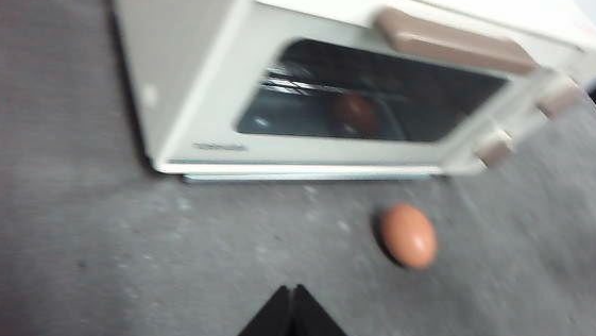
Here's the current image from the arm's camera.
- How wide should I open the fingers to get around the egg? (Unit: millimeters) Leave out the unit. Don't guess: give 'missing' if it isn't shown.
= 57
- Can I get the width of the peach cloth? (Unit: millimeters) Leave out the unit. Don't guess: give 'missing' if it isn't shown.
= missing
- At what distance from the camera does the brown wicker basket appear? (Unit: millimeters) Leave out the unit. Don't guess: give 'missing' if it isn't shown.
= missing
